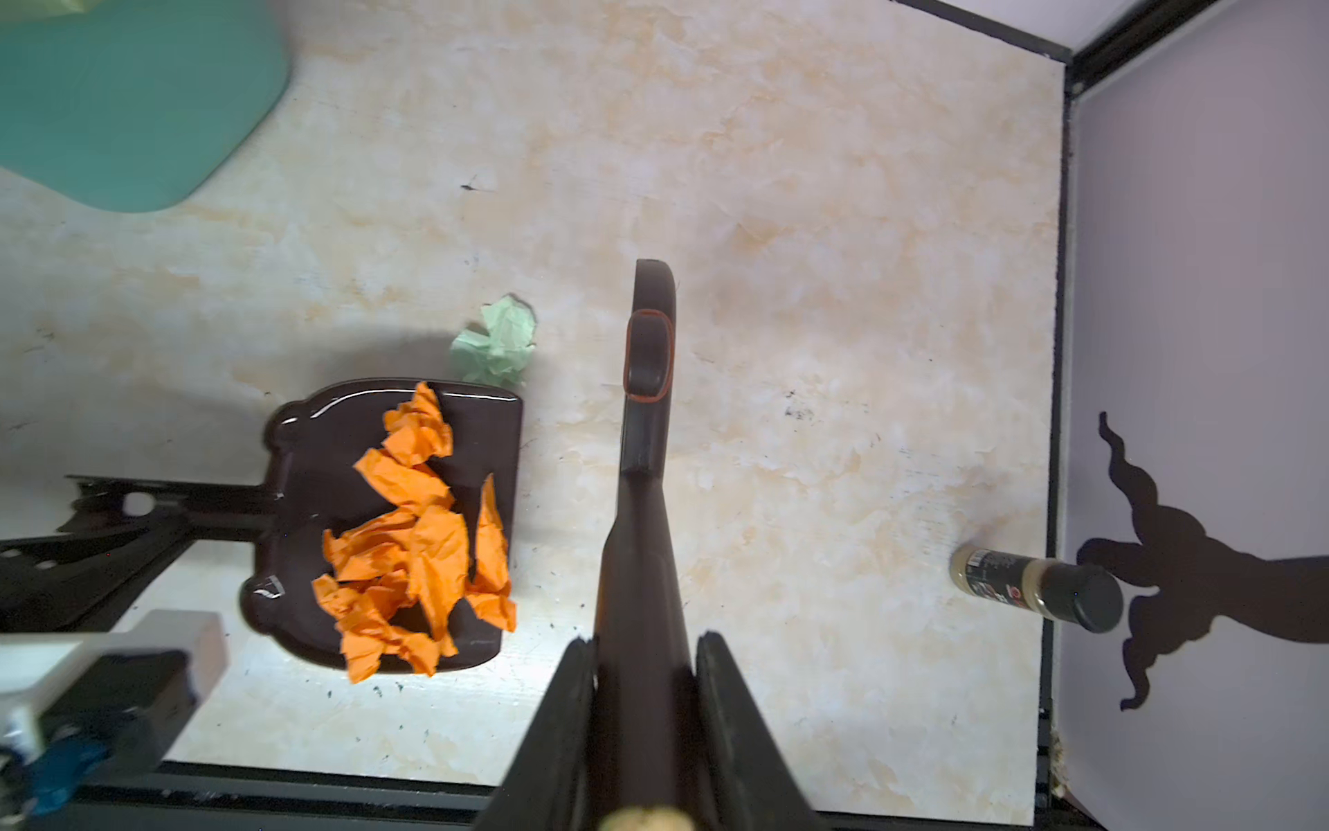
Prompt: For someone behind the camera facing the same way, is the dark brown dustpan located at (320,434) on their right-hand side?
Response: no

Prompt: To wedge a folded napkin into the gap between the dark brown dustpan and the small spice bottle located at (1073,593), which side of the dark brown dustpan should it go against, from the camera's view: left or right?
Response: right

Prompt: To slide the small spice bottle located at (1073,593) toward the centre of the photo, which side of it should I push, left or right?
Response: right

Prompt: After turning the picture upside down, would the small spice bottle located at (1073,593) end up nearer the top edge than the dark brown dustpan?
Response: yes

